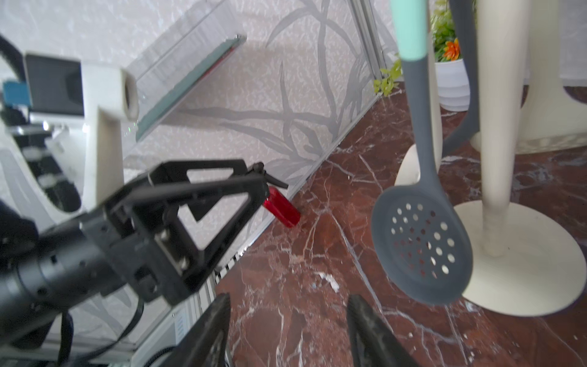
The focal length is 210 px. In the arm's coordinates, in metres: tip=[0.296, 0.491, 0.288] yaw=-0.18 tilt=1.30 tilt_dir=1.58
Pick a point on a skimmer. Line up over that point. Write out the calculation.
Skimmer: pixel (422, 248)
Going straight down, the gripper lands at: (408, 366)
Offset right in the picture: about 0.064 m
Offset up in the picture: about 0.061 m
Picture right, in the arm's axes = (cos(yaw), sin(yaw)) = (cos(-0.18), sin(-0.18)) = (0.984, -0.179)
Picture up, in the arm's axes = (-sin(yaw), cos(yaw)) = (0.179, 0.984)
Move = offset right * picture right + offset up * picture up = 0.064 * (0.984, -0.179) + 0.061 * (0.179, 0.984) = (0.074, 0.049) m
Goal = tip + move = (0.296, 0.491) + (0.074, 0.049) = (0.370, 0.540) m
Length of the move = sqrt(0.074^2 + 0.049^2) = 0.089 m
Already lined up (within 0.02 m)? 0.089 >= 0.02, so no
